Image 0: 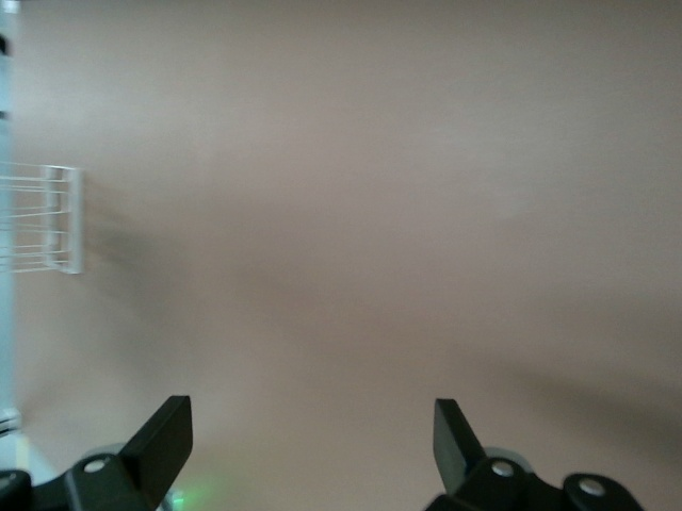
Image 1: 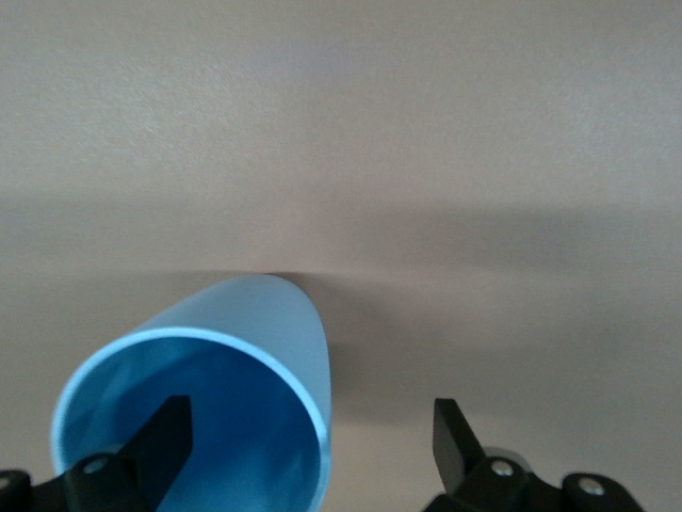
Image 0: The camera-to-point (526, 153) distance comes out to 0.398 m.
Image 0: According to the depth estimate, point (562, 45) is 0.375 m from the camera.
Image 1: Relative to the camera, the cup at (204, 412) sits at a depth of 0.177 m.
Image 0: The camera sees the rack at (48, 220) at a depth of 0.946 m.
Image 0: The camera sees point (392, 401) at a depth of 0.497 m.
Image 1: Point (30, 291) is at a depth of 0.213 m.
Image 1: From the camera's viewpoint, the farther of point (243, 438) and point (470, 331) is point (470, 331).
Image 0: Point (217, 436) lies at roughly 0.681 m from the camera.
